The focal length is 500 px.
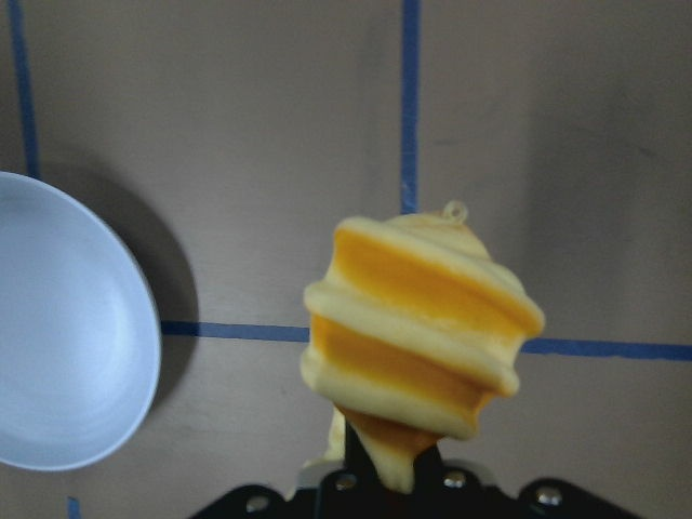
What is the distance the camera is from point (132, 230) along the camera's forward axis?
0.33m

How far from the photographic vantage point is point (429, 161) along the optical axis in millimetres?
293

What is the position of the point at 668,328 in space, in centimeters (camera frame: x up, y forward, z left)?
(-4.0, 29.5, -18.9)

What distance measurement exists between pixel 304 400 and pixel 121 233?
16.2cm

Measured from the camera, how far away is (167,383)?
0.35 meters

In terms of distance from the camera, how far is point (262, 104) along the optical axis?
299mm

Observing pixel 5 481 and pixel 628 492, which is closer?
pixel 628 492

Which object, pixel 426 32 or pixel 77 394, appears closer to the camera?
pixel 426 32

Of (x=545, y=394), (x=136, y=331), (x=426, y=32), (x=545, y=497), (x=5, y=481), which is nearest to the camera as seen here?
(x=545, y=497)

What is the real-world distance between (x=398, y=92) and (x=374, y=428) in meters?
0.22

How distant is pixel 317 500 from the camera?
109mm

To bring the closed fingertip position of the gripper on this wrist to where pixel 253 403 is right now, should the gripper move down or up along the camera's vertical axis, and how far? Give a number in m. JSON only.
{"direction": "down", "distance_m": 0.040}

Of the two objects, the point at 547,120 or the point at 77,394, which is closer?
the point at 547,120

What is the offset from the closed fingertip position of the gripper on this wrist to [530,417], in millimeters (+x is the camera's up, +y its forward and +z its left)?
(-42, 157, -103)

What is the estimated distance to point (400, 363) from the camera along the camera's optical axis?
11.0cm

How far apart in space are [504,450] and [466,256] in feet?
0.83

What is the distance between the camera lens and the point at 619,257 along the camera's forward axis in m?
0.29

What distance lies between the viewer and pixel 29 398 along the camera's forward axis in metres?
0.36

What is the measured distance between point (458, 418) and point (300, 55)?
0.24 m

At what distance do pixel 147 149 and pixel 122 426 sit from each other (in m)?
0.18

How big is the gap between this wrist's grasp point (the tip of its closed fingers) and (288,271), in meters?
0.17

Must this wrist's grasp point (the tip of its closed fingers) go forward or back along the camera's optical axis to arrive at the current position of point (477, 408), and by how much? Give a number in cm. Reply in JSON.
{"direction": "back", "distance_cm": 4.2}

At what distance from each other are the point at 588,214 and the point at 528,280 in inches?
1.98

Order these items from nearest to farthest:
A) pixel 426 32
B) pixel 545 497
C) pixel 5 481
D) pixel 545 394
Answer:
pixel 545 497
pixel 426 32
pixel 545 394
pixel 5 481

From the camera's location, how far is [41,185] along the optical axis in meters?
0.31

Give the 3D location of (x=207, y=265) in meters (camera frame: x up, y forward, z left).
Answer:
(-0.004, 0.324, 0.091)

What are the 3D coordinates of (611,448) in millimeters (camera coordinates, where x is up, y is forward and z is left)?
(-118, 314, -165)
